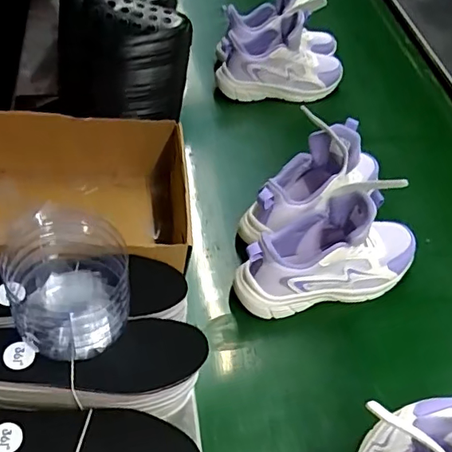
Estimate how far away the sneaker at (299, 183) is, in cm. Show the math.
Opposite edges: (236, 233), (377, 162)
True span across the view ≈ 21.2 cm
Span in the image = √((377 - 236)² + (233 - 162)²) = 158 px
Focal length ≈ 510 px
Distance = focal length × true span / span in the image = 510 × 21.2 / 158 = 68.4 cm
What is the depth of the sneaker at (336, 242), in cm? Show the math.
Opposite edges: (233, 280), (416, 242)
True span across the view ≈ 22.8 cm
Span in the image = √((416 - 233)² + (280 - 242)²) = 187 px
Distance = focal length × true span / span in the image = 510 × 22.8 / 187 = 62.2 cm
